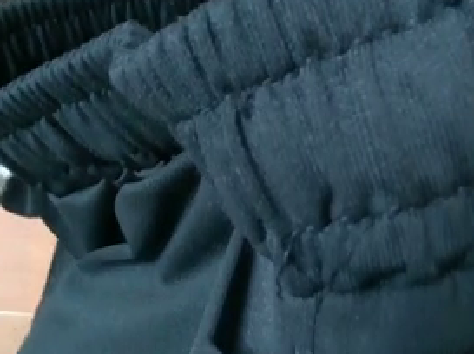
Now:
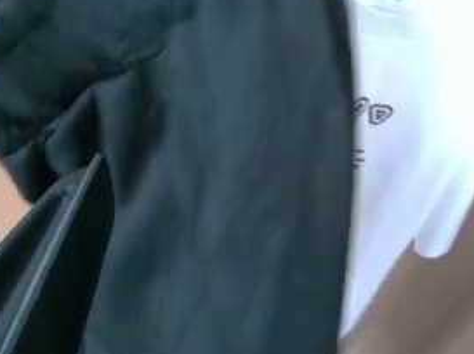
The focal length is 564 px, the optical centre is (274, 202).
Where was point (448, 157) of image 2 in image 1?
out of view
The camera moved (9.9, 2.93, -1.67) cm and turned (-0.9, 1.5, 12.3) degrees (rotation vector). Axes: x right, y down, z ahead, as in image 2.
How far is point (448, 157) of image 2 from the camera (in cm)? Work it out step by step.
Same point in image 1: out of view, so can't triangulate
Depth ~ 74.7 cm
